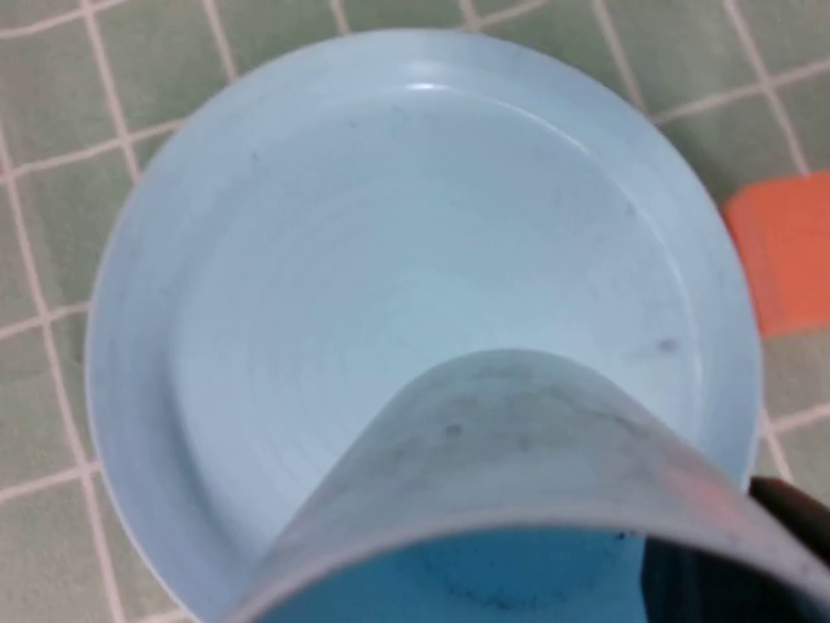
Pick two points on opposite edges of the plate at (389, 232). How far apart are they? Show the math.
Real size ≈ 19.9 cm
Edge pixels: (87, 378), (717, 214)
Size in the image = √((717 − 87)² + (378 − 214)²) = 651 px
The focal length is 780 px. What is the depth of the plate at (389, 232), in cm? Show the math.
Depth = focal length × real size ÷ size in the image = 780 × 19.9 ÷ 651 = 23.8 cm
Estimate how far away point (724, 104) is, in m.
0.262
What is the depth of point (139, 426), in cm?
24.2
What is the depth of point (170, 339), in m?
0.250
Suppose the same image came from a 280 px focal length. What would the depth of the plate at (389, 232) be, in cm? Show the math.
Depth = focal length × real size ÷ size in the image = 280 × 19.9 ÷ 651 = 8.6 cm
